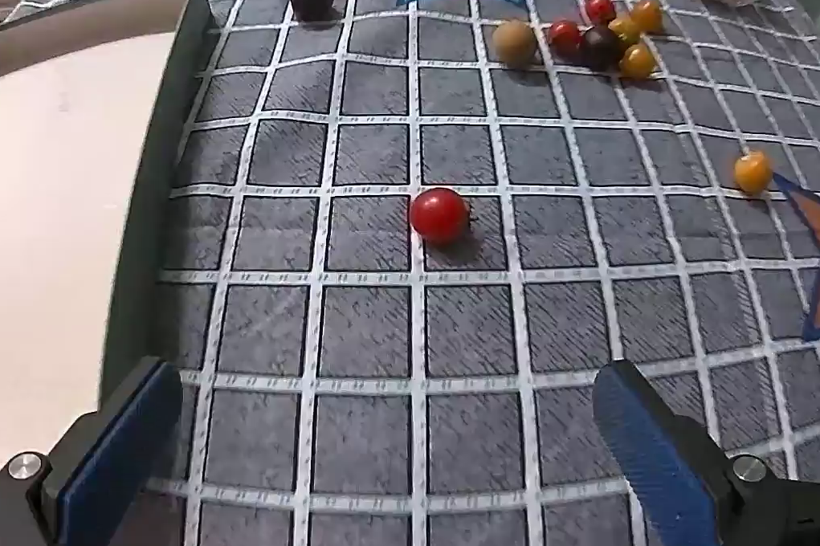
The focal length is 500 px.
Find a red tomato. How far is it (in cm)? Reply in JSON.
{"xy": [438, 214], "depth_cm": 19.1}
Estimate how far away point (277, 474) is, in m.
0.154
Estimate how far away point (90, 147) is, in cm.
23.3
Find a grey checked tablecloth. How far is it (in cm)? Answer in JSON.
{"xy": [381, 313], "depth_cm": 18.7}
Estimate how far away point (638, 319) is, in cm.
18.1
